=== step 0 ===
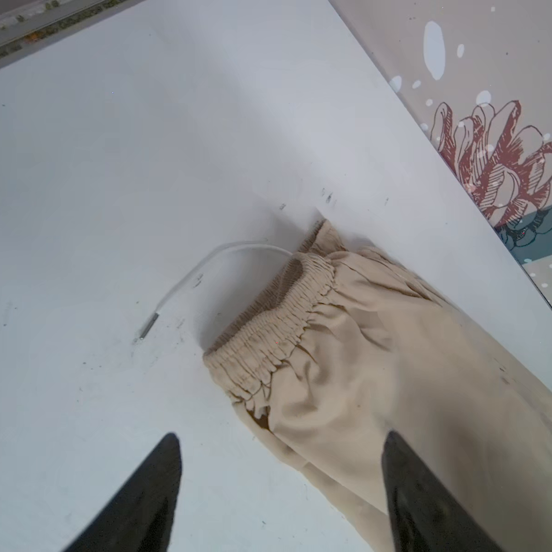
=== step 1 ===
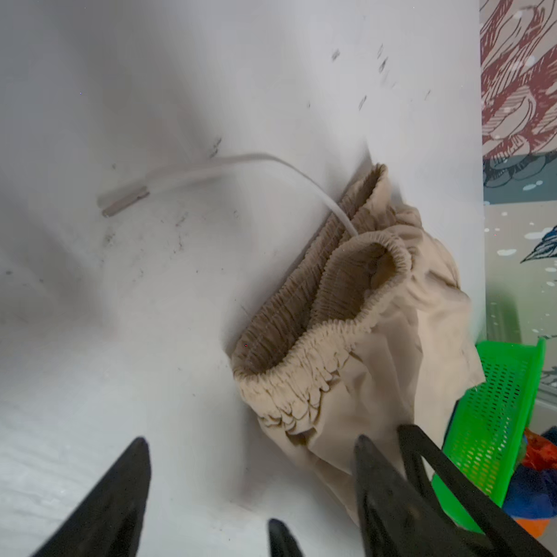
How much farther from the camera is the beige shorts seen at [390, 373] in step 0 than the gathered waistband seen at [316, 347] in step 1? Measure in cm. 12.5
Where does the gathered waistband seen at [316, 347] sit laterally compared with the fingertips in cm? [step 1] right by 3.6
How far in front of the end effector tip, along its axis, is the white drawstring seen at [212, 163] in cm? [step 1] 8.7
